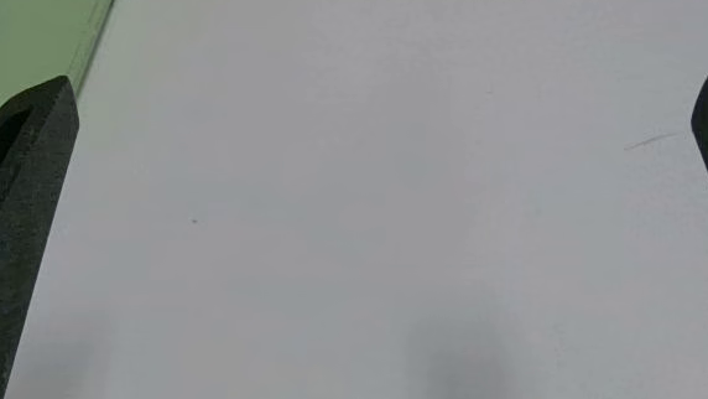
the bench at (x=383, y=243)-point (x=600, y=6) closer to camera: bench at (x=383, y=243)
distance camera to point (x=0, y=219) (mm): 89
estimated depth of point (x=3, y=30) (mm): 304
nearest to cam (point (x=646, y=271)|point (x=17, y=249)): point (x=17, y=249)
